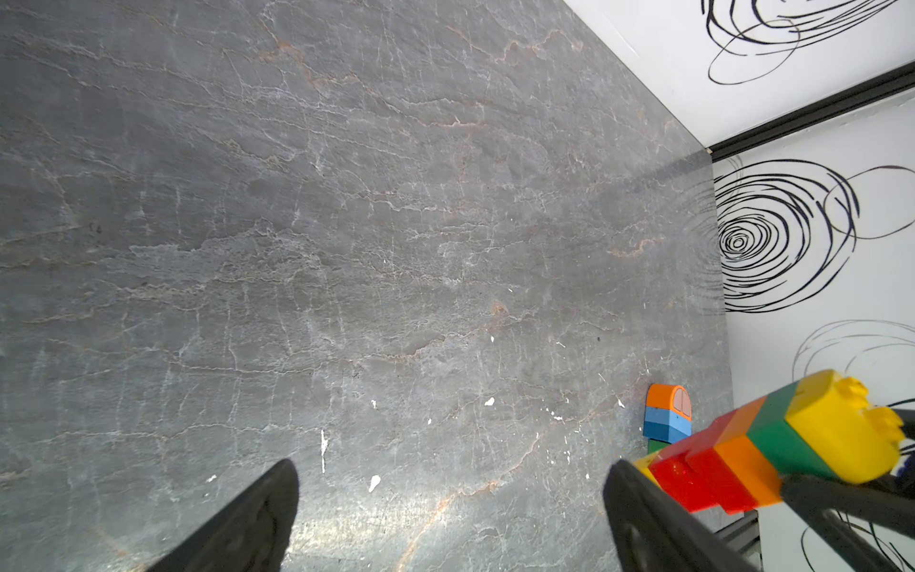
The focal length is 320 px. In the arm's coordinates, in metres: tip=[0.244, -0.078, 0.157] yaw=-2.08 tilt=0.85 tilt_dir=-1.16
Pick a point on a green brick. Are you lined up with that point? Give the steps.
Green brick: at (777, 439)
Spot straight below the gripper: (328, 403)
Error right in the image ≈ 0.171 m
Error up in the image ≈ -0.010 m
Image right, in the arm's axes = (cos(yaw), sin(yaw)) = (cos(-2.08), sin(-2.08)) = (-0.487, -0.873)
Image up, in the arm's axes = (-sin(yaw), cos(yaw)) = (0.873, -0.487)
Move = error right × image right + error up × image up = 0.171 × (-0.487, -0.873) + (-0.010) × (0.873, -0.487) = (-0.092, -0.144) m
Goal = tip + move = (0.244, -0.078) + (-0.092, -0.144) = (0.152, -0.222) m
Length of the move = √((-0.092)² + (-0.144)²) = 0.171 m
Lined up (within 0.02 m)? 0.171 ≥ 0.02, so no
